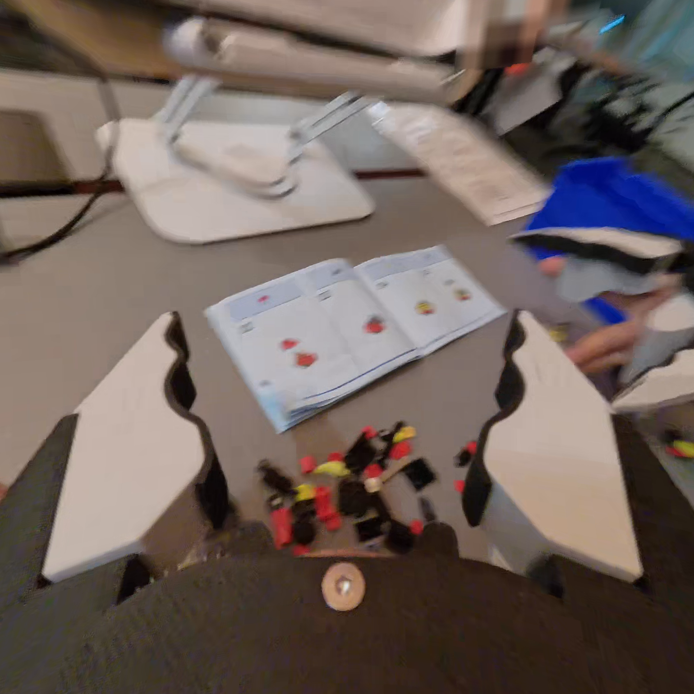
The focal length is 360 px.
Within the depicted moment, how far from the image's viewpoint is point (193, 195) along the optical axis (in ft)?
1.01

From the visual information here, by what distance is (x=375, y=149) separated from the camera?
0.49 m

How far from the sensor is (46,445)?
0.08 meters

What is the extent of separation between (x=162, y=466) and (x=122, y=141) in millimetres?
355

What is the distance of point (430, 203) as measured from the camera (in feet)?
1.49

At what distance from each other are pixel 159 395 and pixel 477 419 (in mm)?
243

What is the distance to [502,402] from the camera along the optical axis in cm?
11.0

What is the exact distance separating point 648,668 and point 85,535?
8.3 cm

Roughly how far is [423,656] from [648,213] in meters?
0.66

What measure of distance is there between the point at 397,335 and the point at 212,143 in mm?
270

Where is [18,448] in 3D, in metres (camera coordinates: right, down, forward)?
(-0.154, 0.047, 0.174)

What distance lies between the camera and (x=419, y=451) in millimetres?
245

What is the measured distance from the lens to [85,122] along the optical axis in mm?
319

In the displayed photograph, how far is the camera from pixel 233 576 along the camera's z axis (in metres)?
0.05

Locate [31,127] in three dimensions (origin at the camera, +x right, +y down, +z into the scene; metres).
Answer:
(-0.255, -0.179, 0.294)

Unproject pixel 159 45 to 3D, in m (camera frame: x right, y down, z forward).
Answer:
(-0.089, -0.144, 0.170)

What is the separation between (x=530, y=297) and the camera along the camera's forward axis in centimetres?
40.3

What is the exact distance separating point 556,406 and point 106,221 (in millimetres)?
308
